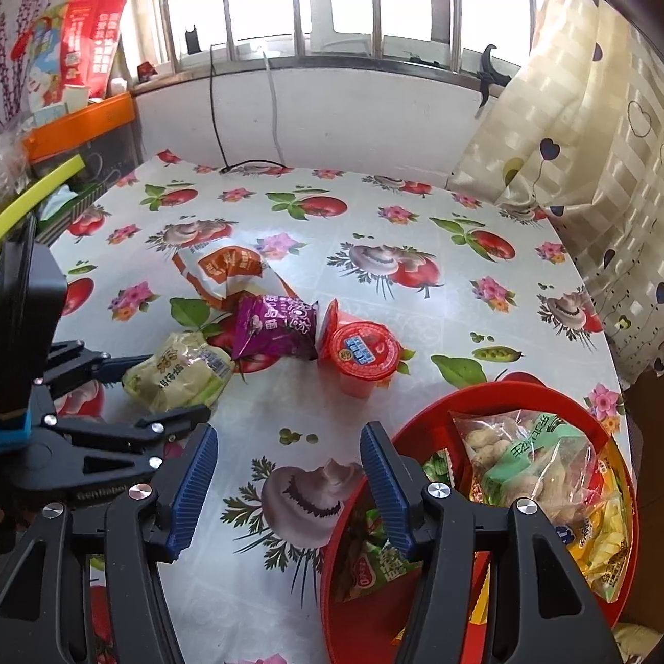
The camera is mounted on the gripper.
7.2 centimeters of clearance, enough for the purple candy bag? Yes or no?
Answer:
yes
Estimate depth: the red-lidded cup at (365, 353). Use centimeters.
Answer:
17.5 centimeters
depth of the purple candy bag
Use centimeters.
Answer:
20.2 centimeters
